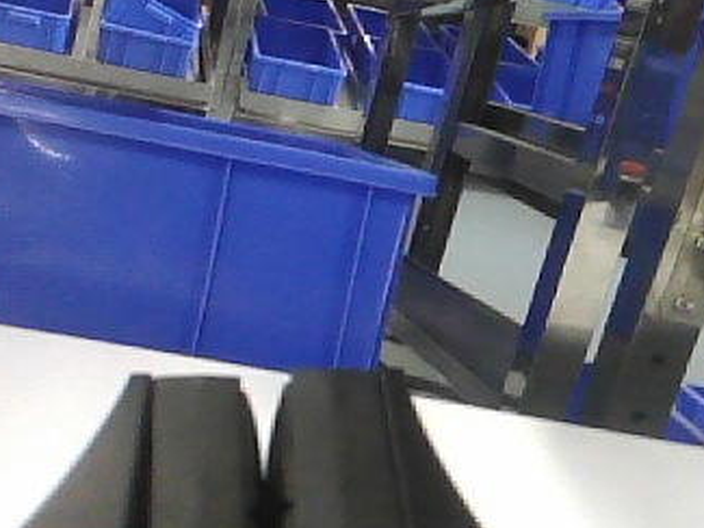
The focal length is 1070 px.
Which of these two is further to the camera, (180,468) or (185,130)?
(185,130)

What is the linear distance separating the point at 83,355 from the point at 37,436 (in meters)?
0.09

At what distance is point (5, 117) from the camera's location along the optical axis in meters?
0.68

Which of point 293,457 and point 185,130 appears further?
point 185,130

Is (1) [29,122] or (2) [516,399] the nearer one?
(1) [29,122]

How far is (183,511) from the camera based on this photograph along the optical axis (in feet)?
0.30

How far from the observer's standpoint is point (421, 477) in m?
0.10

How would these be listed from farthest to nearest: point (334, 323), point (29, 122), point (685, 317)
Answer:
point (685, 317)
point (334, 323)
point (29, 122)

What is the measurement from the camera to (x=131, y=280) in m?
0.72

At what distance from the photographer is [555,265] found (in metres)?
0.80

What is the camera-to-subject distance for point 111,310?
0.72m

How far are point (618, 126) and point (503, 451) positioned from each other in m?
0.24

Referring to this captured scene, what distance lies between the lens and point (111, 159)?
0.70m

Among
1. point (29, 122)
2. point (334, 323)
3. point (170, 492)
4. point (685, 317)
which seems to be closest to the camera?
point (170, 492)

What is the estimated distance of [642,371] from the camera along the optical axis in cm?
85.5

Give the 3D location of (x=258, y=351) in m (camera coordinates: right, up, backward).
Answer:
(-0.065, -0.061, -0.751)

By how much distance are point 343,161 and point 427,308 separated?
44.3 centimetres

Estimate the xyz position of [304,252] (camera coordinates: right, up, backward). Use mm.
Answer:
(-33, 8, -741)

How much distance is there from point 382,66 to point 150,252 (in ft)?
2.69

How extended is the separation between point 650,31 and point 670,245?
17.2 centimetres

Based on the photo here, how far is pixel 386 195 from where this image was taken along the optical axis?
74.3cm

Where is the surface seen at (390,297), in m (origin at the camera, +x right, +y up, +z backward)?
(0.027, -0.024, -0.763)

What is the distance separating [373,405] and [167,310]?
640 millimetres
